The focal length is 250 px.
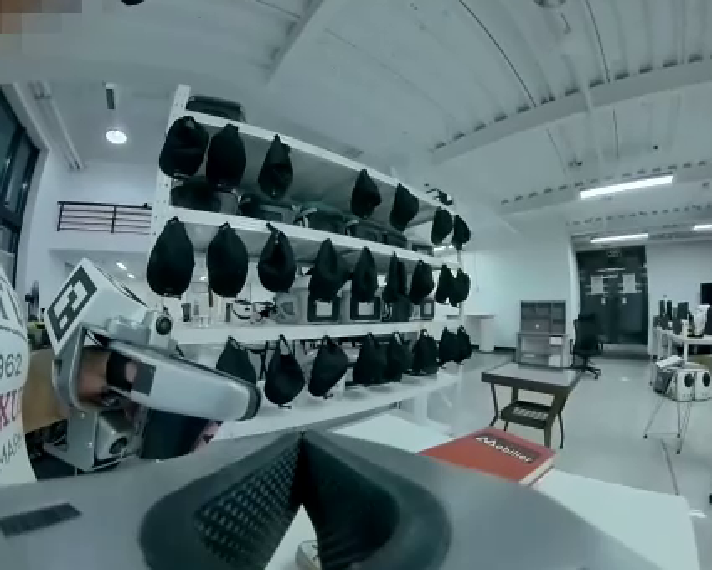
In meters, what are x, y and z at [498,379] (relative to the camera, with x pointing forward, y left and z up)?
(1.676, -1.041, -0.656)

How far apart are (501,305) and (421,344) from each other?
172.85 inches

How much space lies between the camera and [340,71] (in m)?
1.671

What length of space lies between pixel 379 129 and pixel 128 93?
3.117 metres

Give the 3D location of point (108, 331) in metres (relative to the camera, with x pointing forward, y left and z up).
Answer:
(0.128, 0.178, -0.032)

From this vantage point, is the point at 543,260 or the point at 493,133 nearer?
the point at 493,133

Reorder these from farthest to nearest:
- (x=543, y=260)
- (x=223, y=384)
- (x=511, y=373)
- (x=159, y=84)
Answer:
(x=543, y=260) > (x=159, y=84) > (x=511, y=373) > (x=223, y=384)

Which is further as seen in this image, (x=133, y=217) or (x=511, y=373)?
(x=133, y=217)

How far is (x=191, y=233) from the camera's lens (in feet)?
2.701

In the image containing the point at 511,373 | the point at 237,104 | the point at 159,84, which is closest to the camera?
the point at 237,104

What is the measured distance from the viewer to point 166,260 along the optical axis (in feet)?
1.994

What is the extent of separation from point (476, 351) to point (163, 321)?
5604 mm

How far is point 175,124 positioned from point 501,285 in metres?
5.661

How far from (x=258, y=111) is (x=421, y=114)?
151.4cm

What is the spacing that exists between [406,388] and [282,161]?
54.60 inches

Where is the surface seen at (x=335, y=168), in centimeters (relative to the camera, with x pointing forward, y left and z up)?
(127.6, 9.2, 61.5)

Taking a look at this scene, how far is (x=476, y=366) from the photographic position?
4.028m

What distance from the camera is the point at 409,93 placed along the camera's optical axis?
6.346 feet

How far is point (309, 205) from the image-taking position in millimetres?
1276

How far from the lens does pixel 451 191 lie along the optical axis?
126.47 inches

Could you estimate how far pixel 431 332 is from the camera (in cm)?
162.0

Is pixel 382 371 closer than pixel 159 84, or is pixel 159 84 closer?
pixel 382 371

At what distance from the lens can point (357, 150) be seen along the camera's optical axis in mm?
2771
